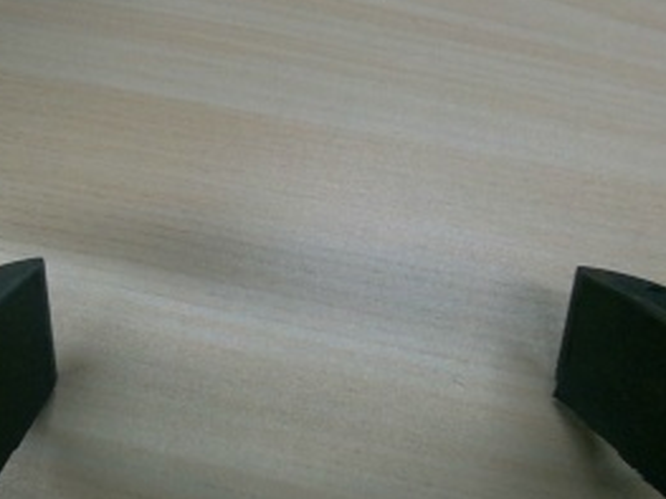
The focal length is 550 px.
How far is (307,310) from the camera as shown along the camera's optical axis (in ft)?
0.41

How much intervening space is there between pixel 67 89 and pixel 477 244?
0.384ft

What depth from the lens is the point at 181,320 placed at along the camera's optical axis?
11.9 cm

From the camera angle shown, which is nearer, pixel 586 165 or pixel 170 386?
pixel 170 386

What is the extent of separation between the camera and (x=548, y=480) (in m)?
0.12

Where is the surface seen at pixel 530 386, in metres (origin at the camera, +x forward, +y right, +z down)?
(0.124, 0.041, 0.029)

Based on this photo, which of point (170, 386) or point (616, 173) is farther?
point (616, 173)

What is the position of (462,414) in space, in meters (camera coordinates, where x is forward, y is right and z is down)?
(0.119, 0.026, 0.034)

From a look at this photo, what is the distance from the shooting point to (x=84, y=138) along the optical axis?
0.14 metres

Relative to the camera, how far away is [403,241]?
0.14 metres

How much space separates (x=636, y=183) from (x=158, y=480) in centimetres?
13.8

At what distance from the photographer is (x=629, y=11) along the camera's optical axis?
0.19 metres

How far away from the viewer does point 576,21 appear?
18.4 cm

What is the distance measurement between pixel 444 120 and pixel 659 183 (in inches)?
2.24

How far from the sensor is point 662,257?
144mm

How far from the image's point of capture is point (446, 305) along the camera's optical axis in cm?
13.0

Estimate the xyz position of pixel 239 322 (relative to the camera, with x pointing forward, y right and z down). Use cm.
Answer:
(12.1, -2.1, 1.6)

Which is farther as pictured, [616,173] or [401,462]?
[616,173]

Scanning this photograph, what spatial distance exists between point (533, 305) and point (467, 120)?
0.06m

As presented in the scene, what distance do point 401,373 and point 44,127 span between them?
0.11 meters

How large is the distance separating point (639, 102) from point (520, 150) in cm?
4.2
